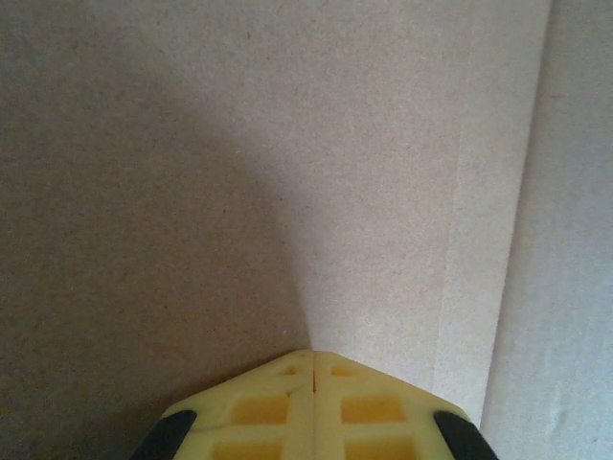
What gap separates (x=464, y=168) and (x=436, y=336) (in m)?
0.062

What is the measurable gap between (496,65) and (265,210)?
107 millimetres

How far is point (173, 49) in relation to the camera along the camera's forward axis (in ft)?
0.207

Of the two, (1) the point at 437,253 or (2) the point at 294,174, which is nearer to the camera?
(2) the point at 294,174

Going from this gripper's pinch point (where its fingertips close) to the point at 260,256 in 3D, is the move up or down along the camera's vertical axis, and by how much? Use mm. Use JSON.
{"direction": "up", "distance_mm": 29}

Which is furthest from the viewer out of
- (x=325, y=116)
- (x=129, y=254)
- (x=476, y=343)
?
(x=476, y=343)

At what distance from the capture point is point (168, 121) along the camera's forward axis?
6.5 cm

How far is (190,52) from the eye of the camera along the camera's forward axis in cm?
6.5

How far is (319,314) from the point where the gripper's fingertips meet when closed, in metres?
0.014

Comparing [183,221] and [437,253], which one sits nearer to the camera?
[183,221]

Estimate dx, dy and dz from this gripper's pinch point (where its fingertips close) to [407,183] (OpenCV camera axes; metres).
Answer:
(0.029, -0.049, 0.018)

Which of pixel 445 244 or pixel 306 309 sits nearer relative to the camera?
pixel 306 309

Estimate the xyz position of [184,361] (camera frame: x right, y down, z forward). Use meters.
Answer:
(-0.024, 0.025, 0.074)

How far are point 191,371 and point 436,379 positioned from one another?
10.7 cm

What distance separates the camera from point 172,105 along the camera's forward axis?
0.065 metres

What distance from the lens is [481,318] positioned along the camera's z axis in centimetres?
16.4

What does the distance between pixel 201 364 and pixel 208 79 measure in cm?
5.6

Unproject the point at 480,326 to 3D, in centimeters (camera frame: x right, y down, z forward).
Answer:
(7.7, 4.1, 16.5)

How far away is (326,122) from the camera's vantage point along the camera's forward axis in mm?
88

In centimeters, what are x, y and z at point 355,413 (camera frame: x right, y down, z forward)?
(1.0, 3.5, 7.3)

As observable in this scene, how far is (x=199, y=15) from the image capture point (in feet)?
0.212

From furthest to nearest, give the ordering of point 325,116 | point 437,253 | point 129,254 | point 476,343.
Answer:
point 476,343 → point 437,253 → point 325,116 → point 129,254

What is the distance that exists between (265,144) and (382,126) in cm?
3.8

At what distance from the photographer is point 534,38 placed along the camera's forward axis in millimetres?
148

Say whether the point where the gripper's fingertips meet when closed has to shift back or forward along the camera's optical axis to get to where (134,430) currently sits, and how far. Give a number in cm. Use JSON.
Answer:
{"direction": "back", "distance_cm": 2.0}

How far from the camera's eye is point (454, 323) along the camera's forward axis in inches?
5.83
